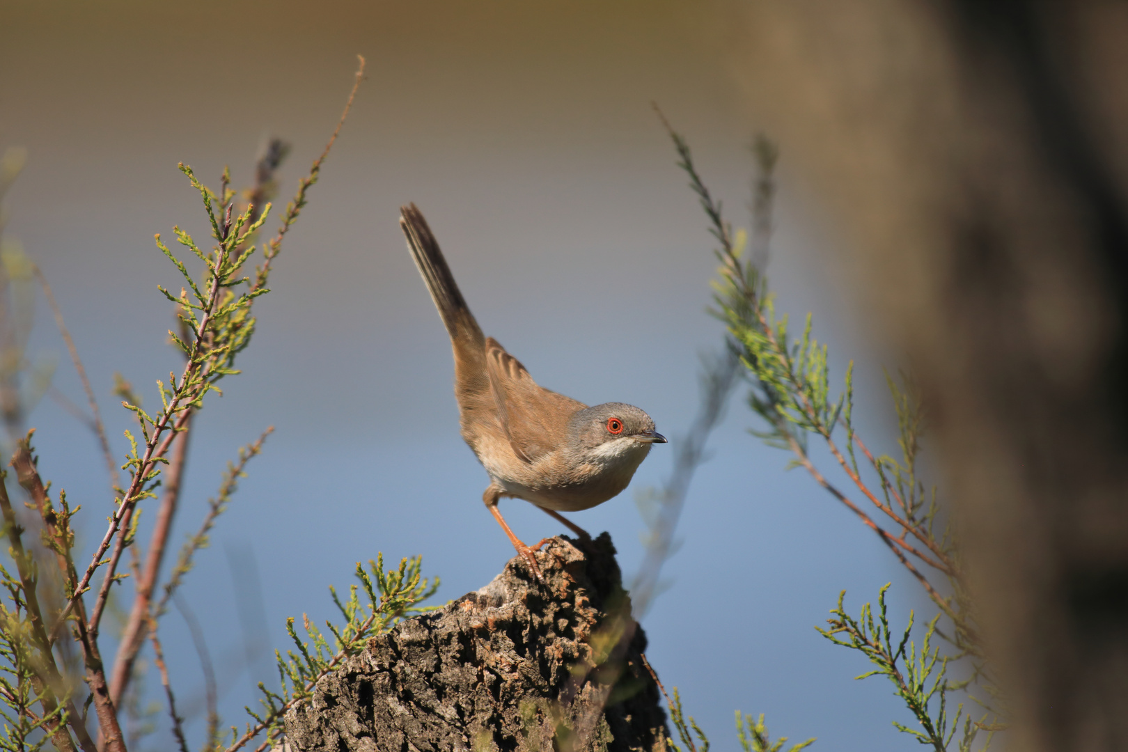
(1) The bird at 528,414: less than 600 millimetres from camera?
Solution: Yes.
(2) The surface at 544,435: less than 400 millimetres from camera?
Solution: Yes.
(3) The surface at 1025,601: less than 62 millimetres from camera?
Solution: No.
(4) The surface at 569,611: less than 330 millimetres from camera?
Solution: Yes.
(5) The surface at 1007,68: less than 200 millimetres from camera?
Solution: Yes.
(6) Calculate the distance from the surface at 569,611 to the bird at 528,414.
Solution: 11 centimetres.
